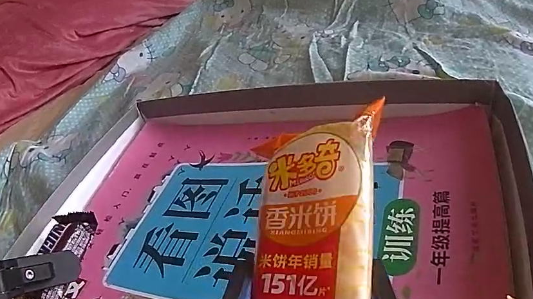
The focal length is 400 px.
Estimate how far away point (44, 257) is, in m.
0.173
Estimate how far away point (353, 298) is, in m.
0.097
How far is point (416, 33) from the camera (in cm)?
43.5
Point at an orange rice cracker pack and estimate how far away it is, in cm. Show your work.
Position in the image: (319, 254)
Opposite edges: (256, 256), (372, 267)
Size in pixels = √((372 - 256)² + (267 - 256)²) = 117 px
Actual size ≈ 3.2 cm
Depth = focal length × actual size / size in pixels = 400 × 3.2 / 117 = 10.9 cm
